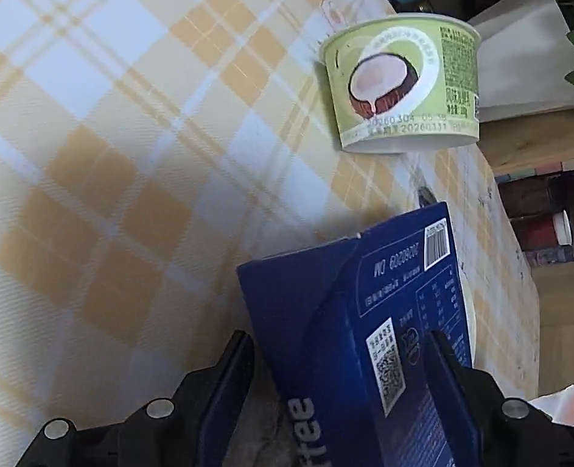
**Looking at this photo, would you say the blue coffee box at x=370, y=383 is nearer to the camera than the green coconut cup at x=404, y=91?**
yes

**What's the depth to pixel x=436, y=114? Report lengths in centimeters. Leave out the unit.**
14.2

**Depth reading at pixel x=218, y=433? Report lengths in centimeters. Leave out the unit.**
8.2

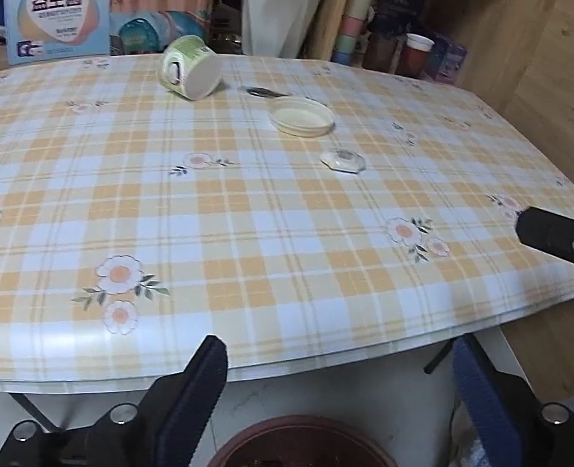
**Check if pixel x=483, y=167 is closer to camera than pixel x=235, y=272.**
no

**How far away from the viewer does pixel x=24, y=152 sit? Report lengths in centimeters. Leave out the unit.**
35.8

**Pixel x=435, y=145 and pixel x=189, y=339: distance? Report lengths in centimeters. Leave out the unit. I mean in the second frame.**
45.2

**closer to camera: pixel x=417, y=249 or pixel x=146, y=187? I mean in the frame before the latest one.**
pixel x=146, y=187

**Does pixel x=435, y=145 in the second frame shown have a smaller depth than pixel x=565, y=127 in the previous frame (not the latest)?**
no

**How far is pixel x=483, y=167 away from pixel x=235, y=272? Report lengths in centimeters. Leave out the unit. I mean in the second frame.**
42.2

